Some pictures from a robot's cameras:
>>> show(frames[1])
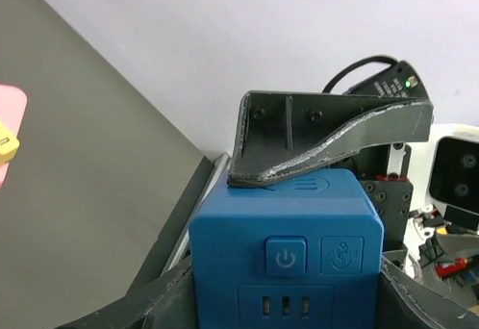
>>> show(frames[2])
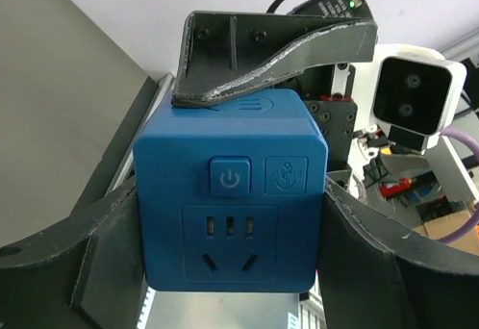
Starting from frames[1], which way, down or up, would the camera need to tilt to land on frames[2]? down
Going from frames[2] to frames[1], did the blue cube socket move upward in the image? no
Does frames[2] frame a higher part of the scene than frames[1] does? no
